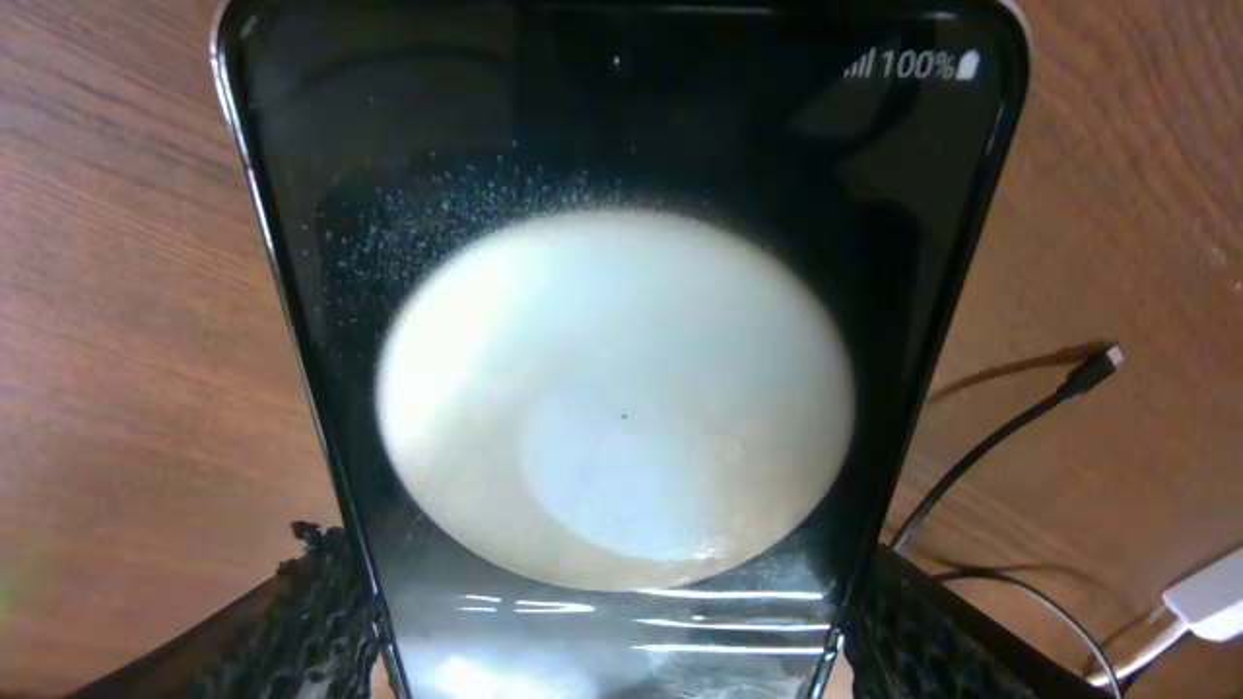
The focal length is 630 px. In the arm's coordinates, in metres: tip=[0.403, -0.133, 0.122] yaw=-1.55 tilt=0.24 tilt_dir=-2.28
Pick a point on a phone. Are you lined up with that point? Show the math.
Phone: at (805, 123)
Going straight down, the gripper lands at: (616, 573)
Offset right in the picture ~ 0.017 m
Offset up in the picture ~ 0.067 m
Picture right, in the arm's axes = (cos(yaw), sin(yaw)) = (cos(-1.55), sin(-1.55)) = (0.021, -1.000)
Picture up, in the arm's axes = (-sin(yaw), cos(yaw)) = (1.000, 0.021)
Move = offset right * picture right + offset up * picture up = 0.017 * (0.021, -1.000) + 0.067 * (1.000, 0.021) = (0.067, -0.016) m
New position = tip + move = (0.403, -0.133) + (0.067, -0.016) = (0.470, -0.149) m
Distance to move = sqrt(0.067**2 + (-0.016)**2) = 0.069 m
Lined up (within 0.02 m)? 0.069 >= 0.02, so no
